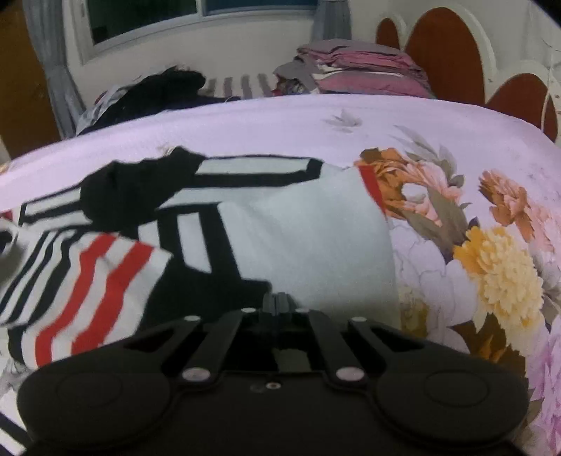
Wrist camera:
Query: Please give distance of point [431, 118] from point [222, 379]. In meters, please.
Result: approx. 0.447 m
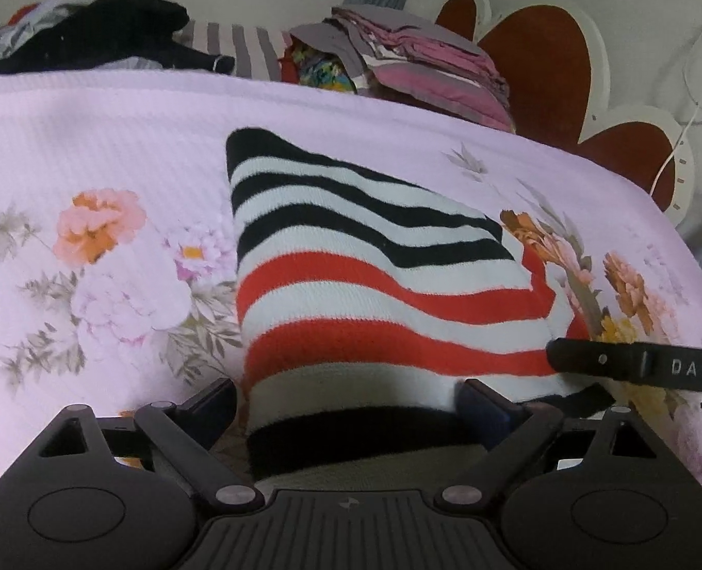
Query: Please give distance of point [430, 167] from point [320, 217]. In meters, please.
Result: approx. 0.214 m
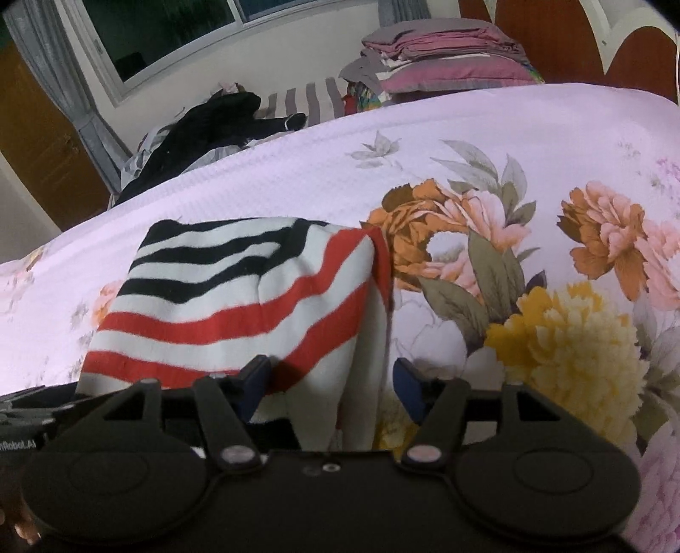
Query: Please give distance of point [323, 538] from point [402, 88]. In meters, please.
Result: approx. 0.821 m
